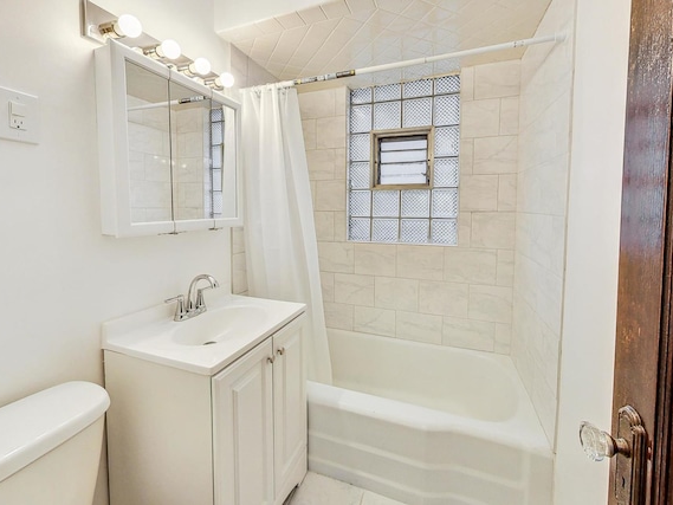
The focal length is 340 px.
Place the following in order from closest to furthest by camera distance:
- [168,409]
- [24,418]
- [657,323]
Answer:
[657,323], [24,418], [168,409]

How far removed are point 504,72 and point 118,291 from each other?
2332 millimetres

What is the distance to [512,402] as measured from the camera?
1.81 meters

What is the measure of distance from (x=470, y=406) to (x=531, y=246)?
1097mm

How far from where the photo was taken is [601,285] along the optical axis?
2.86 feet

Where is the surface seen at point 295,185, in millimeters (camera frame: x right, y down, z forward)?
(-244, -394, 1957)

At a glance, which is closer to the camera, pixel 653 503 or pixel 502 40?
pixel 653 503

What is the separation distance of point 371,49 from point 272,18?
60 cm

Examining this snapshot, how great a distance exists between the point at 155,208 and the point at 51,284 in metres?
0.43

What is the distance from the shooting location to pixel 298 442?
1.59 m

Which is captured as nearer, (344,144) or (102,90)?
(102,90)

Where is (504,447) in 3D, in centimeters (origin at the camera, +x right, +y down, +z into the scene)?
(69, 81, 141)

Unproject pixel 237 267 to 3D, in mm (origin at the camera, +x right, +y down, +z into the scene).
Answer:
(-585, 90, 1956)

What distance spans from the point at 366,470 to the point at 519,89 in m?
2.25

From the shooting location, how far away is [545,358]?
148 cm

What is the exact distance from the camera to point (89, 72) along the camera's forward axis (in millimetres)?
1136

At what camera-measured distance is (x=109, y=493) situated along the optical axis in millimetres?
1232

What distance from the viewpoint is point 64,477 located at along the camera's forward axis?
868 millimetres

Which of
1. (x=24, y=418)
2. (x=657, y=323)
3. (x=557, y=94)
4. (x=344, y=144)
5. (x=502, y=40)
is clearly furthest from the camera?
(x=344, y=144)

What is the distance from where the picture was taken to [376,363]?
8.03 feet

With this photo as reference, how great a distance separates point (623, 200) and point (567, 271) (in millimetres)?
754

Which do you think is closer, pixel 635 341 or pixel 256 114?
pixel 635 341

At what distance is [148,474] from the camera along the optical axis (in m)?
1.14
